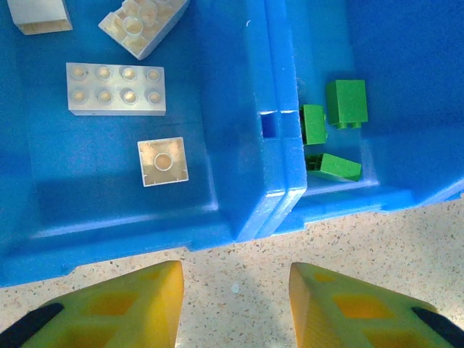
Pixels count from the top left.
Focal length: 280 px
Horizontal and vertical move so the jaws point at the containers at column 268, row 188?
right by 0.015 metres; up by 0.008 metres

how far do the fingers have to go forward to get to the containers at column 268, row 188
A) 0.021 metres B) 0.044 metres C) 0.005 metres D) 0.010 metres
B

